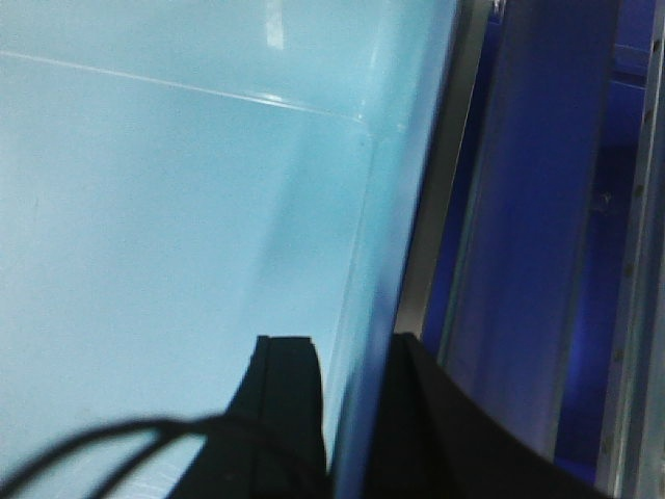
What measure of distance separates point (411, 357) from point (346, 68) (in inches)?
4.84

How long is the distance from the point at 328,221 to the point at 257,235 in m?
0.029

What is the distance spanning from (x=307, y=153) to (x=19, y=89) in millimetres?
119

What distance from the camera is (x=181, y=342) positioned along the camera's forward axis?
0.203 metres

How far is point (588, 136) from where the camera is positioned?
19.8 centimetres

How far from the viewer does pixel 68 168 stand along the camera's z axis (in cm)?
20.4

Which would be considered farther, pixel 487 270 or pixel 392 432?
pixel 487 270

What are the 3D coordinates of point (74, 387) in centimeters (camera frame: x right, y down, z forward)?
(-10.1, 6.0, 20.3)

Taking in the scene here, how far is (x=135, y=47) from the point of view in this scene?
0.657ft

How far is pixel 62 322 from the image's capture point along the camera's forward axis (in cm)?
20.3

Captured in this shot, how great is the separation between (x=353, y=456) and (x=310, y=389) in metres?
0.018

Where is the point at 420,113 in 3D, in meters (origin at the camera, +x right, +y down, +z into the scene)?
(0.021, -0.028, 0.121)

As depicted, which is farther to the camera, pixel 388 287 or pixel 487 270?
pixel 487 270

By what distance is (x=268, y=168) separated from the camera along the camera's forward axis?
20.8 centimetres

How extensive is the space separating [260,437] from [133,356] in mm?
145

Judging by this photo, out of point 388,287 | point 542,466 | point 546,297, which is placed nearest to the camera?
point 542,466

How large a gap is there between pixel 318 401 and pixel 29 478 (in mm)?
174

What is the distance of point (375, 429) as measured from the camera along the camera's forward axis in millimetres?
83

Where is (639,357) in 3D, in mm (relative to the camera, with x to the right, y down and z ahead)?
(147, 59, 249)

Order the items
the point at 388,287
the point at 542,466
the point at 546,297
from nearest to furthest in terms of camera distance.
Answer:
the point at 542,466
the point at 388,287
the point at 546,297

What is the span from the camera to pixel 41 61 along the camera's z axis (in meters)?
0.215

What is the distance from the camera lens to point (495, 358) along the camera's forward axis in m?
0.182
